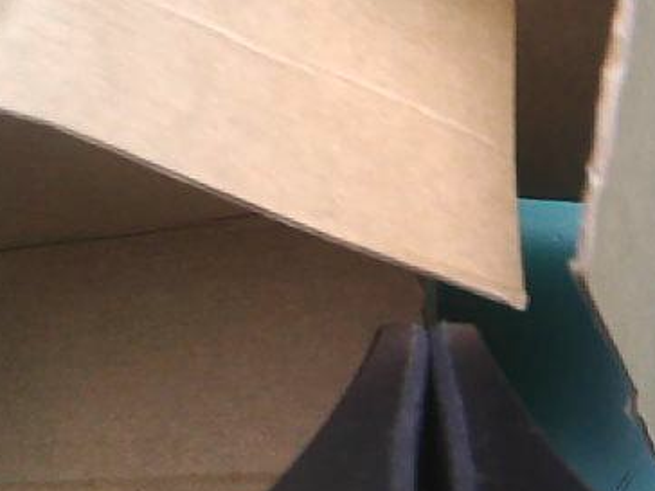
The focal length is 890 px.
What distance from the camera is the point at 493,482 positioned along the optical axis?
0.08 meters

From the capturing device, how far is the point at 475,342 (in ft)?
0.37

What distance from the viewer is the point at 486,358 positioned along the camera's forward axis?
0.11 m

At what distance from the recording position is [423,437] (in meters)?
0.10

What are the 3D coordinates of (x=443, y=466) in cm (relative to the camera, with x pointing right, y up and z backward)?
(1.2, -2.3, -9.4)

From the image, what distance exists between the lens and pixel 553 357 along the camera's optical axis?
1.035ft

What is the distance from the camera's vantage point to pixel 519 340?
1.058 feet

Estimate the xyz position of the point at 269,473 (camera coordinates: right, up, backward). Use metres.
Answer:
(-0.018, -0.073, -0.302)

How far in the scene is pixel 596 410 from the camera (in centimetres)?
30.3

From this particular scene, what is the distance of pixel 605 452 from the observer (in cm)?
29.8

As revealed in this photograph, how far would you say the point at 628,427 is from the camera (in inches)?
11.75

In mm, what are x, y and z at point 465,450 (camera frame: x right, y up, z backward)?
(13, -20, -88)
